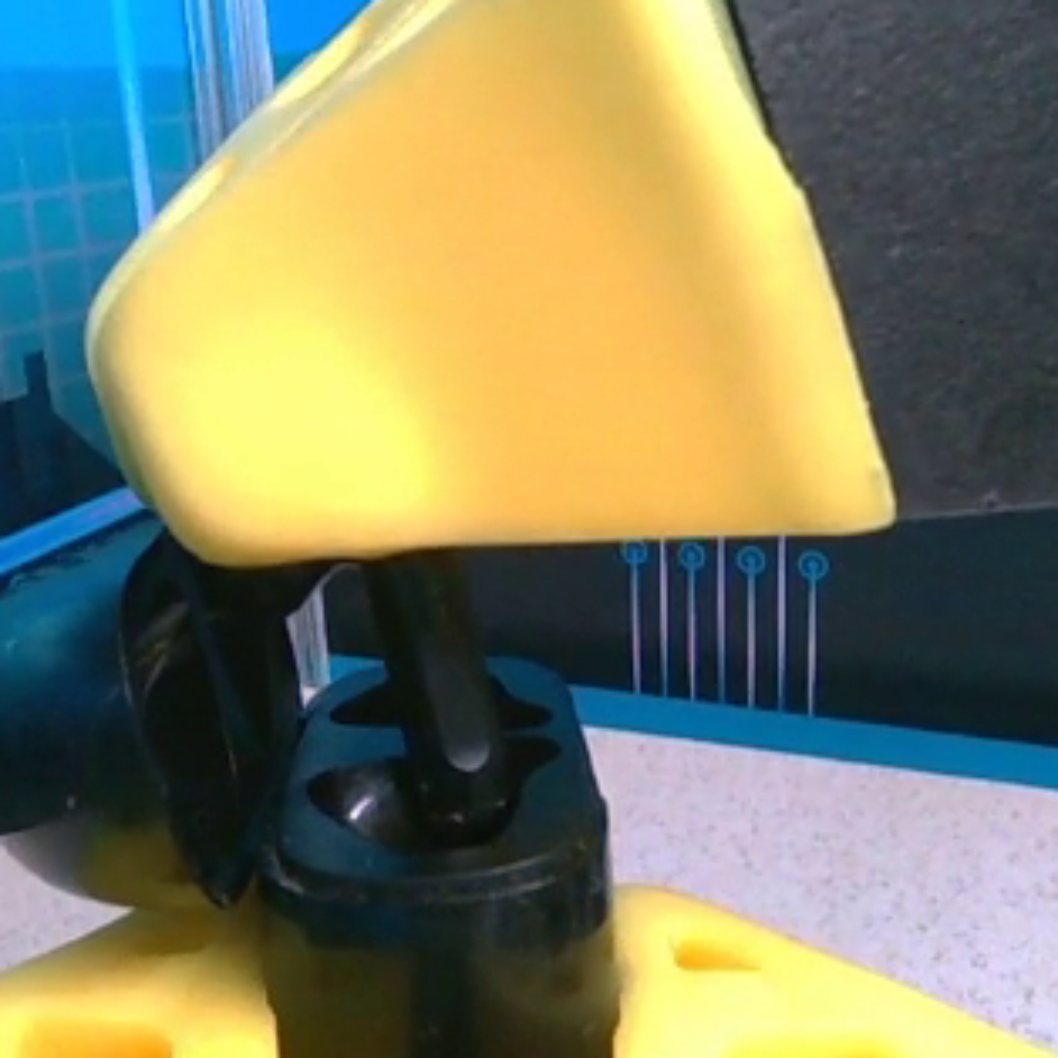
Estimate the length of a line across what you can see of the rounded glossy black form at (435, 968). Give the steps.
True size ≈ 1.8 cm
Endpoints: (268, 978), (611, 959)
Size in the image = √((611 − 268)² + (978 − 959)²) = 344 px
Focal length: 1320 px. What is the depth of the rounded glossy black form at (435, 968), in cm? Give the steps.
Distance = focal length × true size ÷ size in the image = 1320 × 1.8 ÷ 344 = 6.9 cm
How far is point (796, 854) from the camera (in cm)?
64.2
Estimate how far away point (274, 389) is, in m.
0.067
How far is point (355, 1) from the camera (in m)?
0.801
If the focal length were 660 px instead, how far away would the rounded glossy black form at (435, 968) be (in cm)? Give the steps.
Distance = focal length × true size ÷ size in the image = 660 × 1.8 ÷ 344 = 3.5 cm
